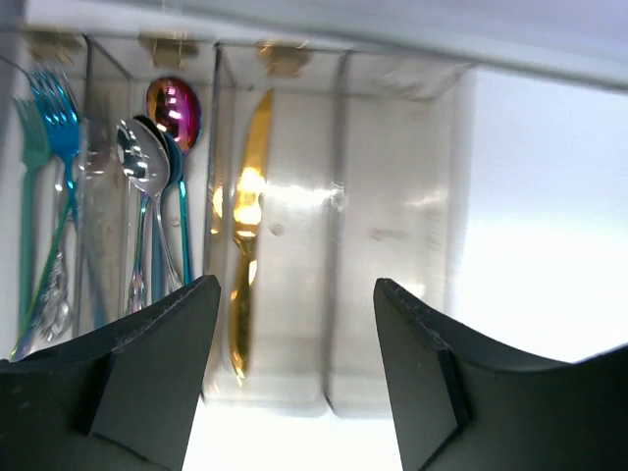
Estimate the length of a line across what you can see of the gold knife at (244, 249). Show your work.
Physical size ~ 20.6 cm
Edge pixels: (233, 369), (257, 108)
Size in pixels = sqrt((257 - 233)**2 + (369 - 108)**2) = 262 px
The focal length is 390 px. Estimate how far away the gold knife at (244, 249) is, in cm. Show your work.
Distance from the camera = focal length * physical size / size in pixels = 390 * 20.6 / 262 = 30.7 cm
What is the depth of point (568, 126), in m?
0.311
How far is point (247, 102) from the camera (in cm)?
30.0
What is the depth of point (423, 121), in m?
0.306
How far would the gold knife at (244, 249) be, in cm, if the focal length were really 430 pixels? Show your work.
Distance from the camera = focal length * physical size / size in pixels = 430 * 20.6 / 262 = 33.8 cm
